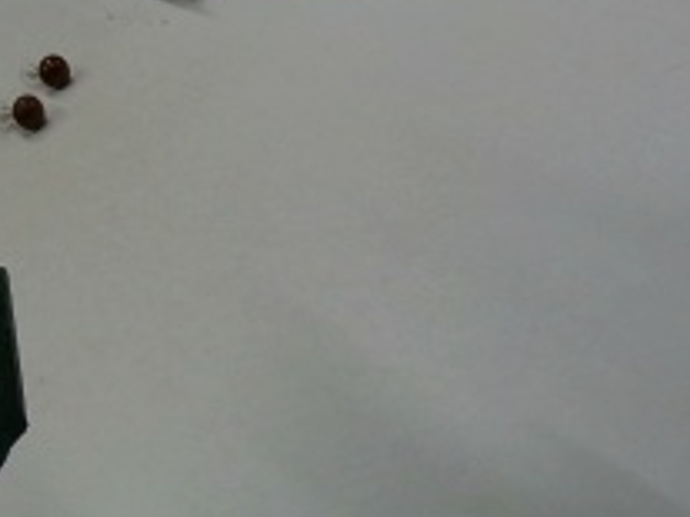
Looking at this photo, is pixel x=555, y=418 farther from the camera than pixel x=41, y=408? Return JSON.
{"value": false}
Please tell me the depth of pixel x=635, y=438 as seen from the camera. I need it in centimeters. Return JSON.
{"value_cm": 13.1}
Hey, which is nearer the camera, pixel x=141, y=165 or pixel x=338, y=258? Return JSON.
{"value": "pixel x=338, y=258"}
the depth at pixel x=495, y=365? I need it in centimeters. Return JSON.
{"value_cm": 14.6}
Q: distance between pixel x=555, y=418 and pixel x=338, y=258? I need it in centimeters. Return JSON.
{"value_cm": 6.1}
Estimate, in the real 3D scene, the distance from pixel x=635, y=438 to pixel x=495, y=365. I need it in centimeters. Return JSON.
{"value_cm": 2.8}
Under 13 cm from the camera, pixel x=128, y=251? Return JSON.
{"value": false}
